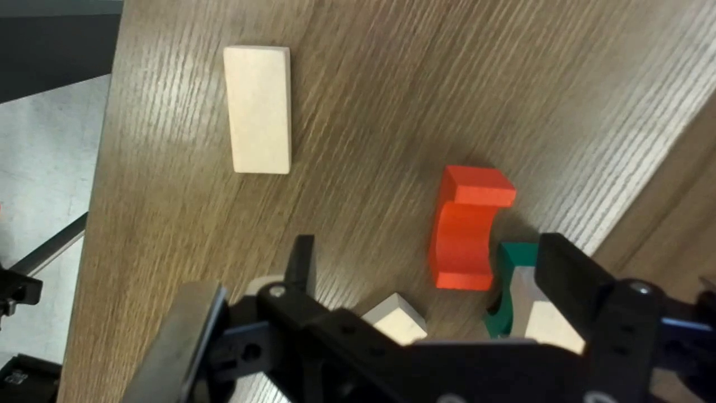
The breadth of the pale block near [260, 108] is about 3 centimeters.
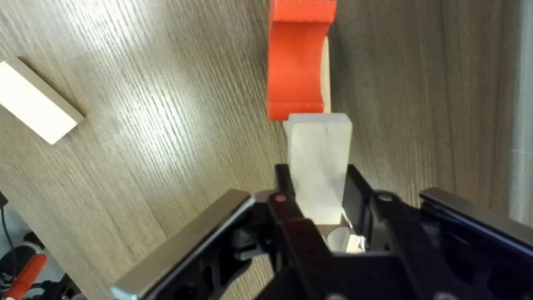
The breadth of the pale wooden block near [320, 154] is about 3 centimeters.
